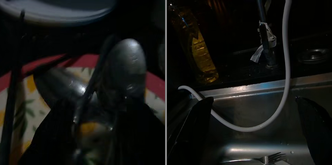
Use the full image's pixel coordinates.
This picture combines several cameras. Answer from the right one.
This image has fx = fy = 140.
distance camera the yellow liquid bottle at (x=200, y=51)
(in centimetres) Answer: 39.6cm
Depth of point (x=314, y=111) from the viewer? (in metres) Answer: 0.083m
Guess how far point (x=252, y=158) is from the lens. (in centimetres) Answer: 40.5cm
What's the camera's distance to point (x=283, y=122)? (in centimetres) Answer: 37.2cm
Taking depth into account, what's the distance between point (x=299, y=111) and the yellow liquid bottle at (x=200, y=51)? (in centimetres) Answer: 36.1cm
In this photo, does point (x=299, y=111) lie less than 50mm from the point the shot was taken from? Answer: no
